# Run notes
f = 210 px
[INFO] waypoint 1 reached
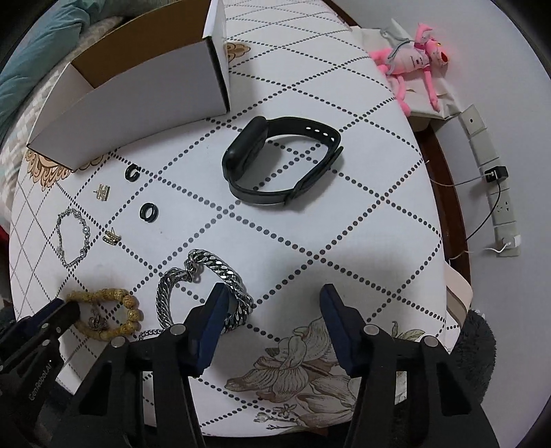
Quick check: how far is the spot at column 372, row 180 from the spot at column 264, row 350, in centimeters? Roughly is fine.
approximately 14 centimetres
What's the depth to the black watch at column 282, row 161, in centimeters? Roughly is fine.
approximately 14 centimetres
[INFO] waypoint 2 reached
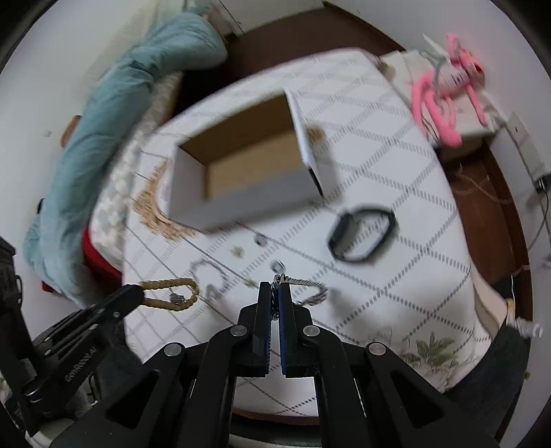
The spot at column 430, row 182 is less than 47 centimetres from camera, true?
yes
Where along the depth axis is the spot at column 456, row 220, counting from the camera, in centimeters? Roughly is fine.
approximately 17 centimetres
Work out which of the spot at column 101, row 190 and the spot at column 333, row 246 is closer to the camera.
the spot at column 333, row 246
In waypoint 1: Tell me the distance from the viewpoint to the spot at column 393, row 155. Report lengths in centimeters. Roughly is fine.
approximately 14 centimetres
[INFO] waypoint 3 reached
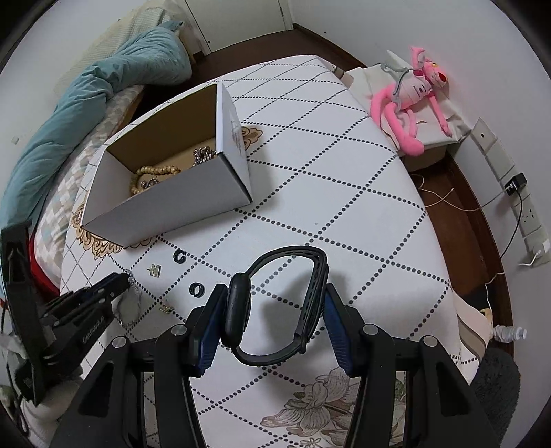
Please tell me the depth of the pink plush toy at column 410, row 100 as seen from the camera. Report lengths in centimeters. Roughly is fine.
approximately 47 centimetres
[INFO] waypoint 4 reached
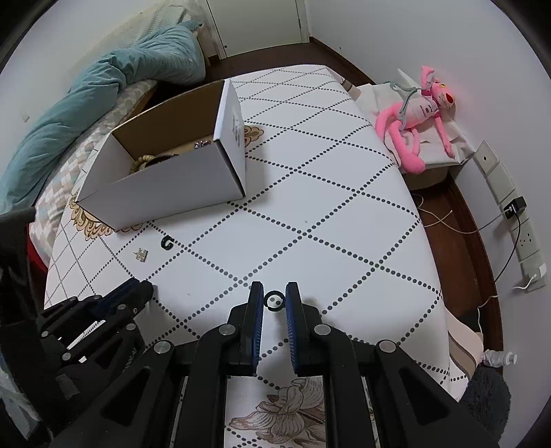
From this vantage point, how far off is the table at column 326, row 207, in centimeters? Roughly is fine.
approximately 18 centimetres
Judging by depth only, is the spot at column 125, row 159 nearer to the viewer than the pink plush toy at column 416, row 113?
yes
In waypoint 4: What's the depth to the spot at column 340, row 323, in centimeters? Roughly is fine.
approximately 14 centimetres
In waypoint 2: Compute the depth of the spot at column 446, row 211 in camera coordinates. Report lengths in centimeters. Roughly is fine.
approximately 18 centimetres
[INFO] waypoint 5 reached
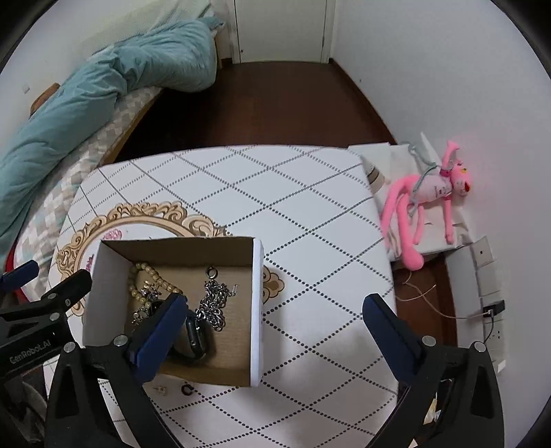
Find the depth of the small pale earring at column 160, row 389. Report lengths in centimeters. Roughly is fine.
approximately 17 centimetres
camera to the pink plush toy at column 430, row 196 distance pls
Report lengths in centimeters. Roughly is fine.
approximately 53 centimetres
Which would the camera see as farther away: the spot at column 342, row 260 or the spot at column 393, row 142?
the spot at column 393, row 142
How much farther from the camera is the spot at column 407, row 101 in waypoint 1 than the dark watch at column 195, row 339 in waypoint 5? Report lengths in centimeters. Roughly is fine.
25 centimetres
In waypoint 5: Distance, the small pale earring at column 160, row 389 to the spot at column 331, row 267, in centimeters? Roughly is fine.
approximately 25 centimetres
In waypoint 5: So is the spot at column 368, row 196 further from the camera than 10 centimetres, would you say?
yes
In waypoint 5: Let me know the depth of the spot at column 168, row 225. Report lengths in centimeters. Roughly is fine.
approximately 26 centimetres
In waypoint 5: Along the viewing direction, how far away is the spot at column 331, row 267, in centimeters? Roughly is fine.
approximately 24 centimetres
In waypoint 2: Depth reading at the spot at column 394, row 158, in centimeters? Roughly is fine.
approximately 21 centimetres
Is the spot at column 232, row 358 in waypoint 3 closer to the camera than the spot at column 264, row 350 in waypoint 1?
no
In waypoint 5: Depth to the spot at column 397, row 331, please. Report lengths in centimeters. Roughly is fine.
approximately 7 centimetres
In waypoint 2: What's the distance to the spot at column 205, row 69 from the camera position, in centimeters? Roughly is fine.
approximately 87 centimetres
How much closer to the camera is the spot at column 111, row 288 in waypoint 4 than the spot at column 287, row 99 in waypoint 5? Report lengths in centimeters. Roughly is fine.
99 centimetres
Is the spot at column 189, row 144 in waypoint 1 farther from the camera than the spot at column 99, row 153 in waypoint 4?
no
